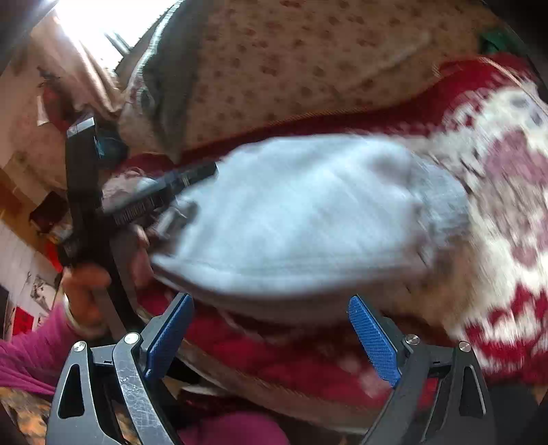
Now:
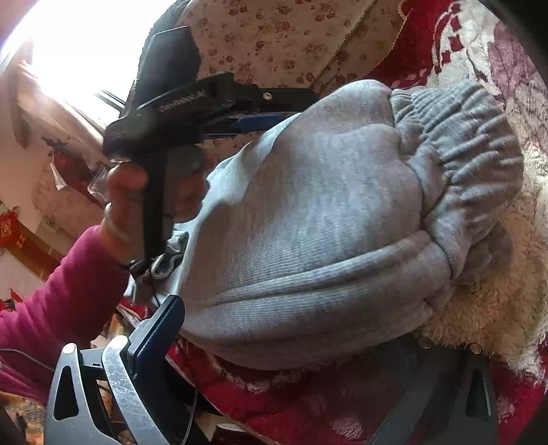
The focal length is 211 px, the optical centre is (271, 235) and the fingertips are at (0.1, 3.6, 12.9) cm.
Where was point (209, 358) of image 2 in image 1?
[222, 316]
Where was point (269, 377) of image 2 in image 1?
[286, 331]
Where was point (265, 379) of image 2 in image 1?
[283, 333]
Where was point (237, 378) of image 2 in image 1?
[254, 333]
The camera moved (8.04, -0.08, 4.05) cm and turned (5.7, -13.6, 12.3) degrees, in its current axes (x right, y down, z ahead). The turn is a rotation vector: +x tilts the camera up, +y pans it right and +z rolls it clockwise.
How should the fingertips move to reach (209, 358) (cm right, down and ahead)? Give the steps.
Match in image 1: (222, 316)
Lens distortion: too large to triangulate
Depth ≈ 17.2 cm
Right of the camera ≈ -6.0 cm
Down from the camera ≈ 11.9 cm
Offset = (right, down, depth) - fingertips = (-6.0, 11.9, 17.2) - (0.1, 3.6, 12.9) = (-6.1, 8.3, 4.3) cm
Between the fingers? no
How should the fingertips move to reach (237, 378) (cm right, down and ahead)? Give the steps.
Match in image 1: (254, 333)
Lens distortion: too large to triangulate
Depth ≈ 14.1 cm
Right of the camera ≈ -2.8 cm
Down from the camera ≈ 11.7 cm
Offset = (right, down, depth) - fingertips = (-2.8, 11.7, 14.1) - (0.1, 3.6, 12.9) = (-2.9, 8.1, 1.2) cm
Between the fingers? no
